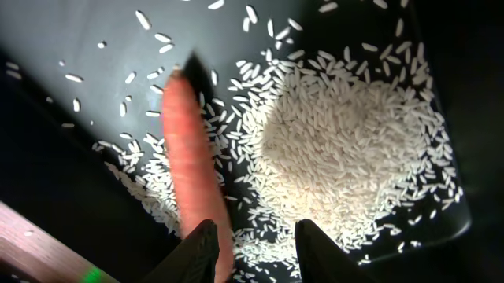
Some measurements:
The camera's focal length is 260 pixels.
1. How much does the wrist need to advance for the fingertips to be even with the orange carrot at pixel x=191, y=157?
0.033 meters.
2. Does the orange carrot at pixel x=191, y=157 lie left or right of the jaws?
Confirmed: left.
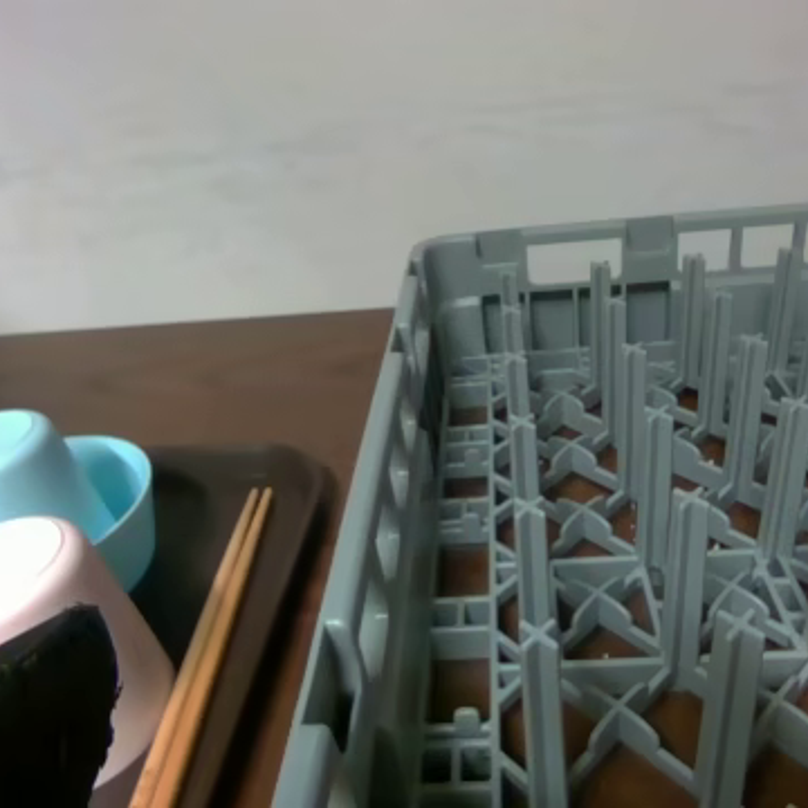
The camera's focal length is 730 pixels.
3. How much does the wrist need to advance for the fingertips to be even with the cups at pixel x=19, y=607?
0.110 meters.
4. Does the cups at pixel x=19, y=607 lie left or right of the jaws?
Confirmed: left.
